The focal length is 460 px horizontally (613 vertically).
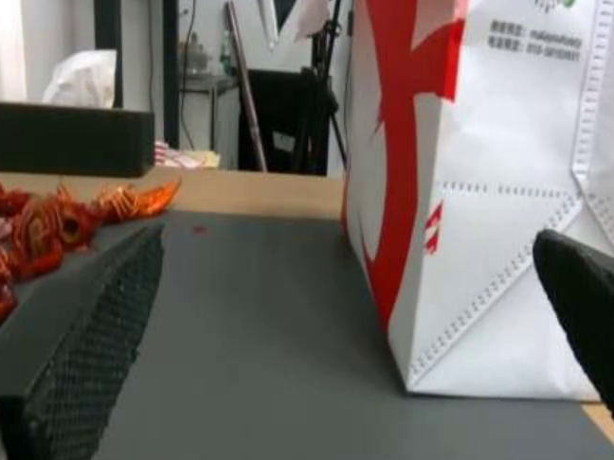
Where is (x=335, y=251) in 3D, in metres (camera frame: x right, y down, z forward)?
(0.031, 0.017, 0.485)

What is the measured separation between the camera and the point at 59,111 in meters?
0.68

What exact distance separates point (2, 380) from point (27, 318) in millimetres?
14

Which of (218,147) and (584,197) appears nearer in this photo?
(584,197)

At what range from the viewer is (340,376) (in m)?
0.29

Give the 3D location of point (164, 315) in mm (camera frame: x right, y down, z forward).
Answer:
(-107, 48, 345)

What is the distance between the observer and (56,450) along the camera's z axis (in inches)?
2.90

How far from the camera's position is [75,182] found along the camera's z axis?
2.228ft

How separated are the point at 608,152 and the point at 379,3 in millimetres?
165

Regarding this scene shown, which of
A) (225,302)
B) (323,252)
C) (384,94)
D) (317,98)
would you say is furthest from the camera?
(317,98)

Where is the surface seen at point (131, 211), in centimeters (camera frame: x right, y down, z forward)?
(-20.5, -1.6, 53.6)

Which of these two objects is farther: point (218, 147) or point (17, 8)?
point (218, 147)

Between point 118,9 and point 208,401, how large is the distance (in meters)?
0.83

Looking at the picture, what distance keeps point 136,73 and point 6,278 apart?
2.872 feet

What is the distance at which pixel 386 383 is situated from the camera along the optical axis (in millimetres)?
283

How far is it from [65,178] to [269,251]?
392mm

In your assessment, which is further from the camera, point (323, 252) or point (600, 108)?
point (323, 252)

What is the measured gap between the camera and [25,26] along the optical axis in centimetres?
77.5

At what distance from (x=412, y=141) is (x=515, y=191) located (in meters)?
0.06

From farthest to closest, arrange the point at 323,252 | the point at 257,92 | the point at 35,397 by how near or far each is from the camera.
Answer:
1. the point at 257,92
2. the point at 323,252
3. the point at 35,397

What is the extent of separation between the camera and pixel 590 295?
3.94 inches

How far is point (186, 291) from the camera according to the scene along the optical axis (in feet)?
1.27

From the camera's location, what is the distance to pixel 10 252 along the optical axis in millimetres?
387
